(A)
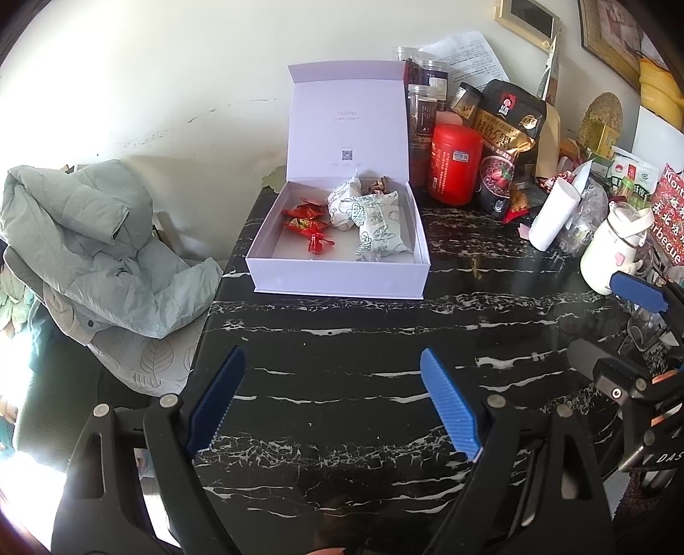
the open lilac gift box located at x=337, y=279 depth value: 31.7 centimeters
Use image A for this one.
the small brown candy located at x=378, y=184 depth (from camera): 43.0 centimeters
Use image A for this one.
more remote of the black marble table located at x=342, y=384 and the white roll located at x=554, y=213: The white roll
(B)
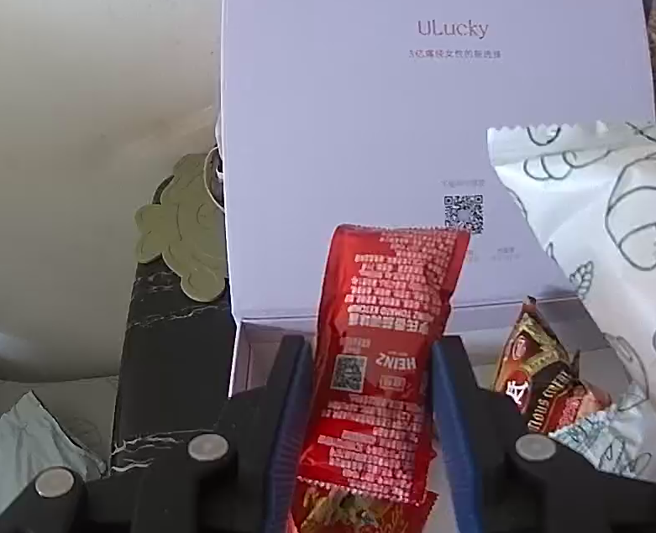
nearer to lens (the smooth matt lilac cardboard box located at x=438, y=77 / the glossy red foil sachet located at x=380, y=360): The glossy red foil sachet
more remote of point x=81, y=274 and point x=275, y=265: Point x=81, y=274
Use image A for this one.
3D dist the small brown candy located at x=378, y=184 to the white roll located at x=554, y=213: 32.5 centimeters
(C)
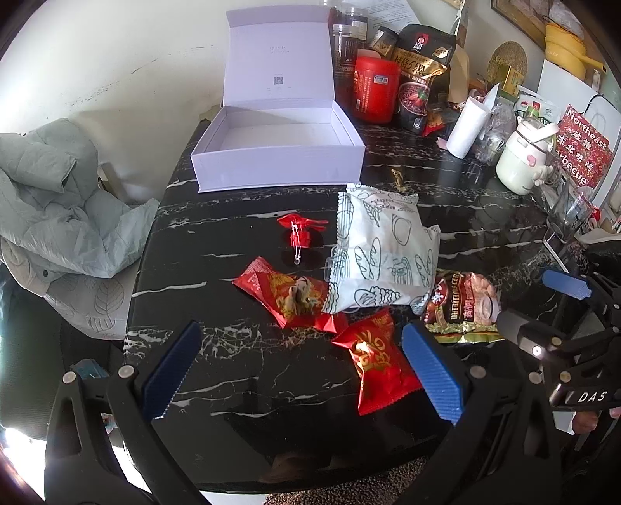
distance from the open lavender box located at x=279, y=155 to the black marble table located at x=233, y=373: 24.0 centimeters
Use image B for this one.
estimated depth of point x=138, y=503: 6.8 centimeters
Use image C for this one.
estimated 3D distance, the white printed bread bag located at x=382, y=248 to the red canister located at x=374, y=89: 42.5 centimeters
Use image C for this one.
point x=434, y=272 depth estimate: 17.3 centimeters
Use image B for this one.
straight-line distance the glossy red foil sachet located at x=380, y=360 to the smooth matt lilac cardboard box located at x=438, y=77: 15.6 centimeters
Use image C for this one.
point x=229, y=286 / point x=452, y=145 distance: 50.0 centimeters
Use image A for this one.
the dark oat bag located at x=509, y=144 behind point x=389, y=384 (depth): 12.0 centimeters
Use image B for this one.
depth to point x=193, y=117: 41.4 centimeters
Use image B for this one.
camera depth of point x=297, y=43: 22.7 centimeters
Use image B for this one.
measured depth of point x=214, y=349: 30.9 centimeters
